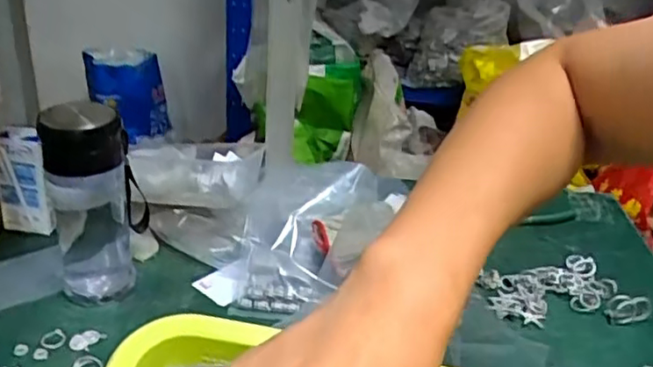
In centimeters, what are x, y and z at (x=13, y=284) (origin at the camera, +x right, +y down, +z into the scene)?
(-30.4, 9.8, 61.6)

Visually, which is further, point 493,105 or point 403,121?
point 403,121

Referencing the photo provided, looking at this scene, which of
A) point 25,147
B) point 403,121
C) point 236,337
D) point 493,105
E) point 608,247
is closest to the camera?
point 236,337

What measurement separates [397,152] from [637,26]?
4.445ft

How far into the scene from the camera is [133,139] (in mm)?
2045

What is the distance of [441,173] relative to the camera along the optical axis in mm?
313

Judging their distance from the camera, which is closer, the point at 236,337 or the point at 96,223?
the point at 236,337

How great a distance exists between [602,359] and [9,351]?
519mm

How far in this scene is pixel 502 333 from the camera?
59.1 cm

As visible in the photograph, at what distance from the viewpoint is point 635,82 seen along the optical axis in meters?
0.357

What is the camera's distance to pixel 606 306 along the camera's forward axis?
0.623 metres

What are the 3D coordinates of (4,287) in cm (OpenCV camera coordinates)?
(-30.9, 10.0, 61.1)

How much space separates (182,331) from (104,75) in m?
1.814

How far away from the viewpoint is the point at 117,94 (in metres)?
2.014

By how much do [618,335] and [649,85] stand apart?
33.2 cm

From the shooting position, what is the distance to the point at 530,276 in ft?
2.175

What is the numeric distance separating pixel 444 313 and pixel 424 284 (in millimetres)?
14

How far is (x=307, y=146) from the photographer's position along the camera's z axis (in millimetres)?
1682

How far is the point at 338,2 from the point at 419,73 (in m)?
0.317

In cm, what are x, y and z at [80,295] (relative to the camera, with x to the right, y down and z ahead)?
(-23.4, 10.7, 60.5)

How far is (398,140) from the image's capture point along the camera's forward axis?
1.677 m

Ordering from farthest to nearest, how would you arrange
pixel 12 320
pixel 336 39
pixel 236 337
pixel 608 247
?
pixel 336 39 > pixel 608 247 > pixel 12 320 > pixel 236 337
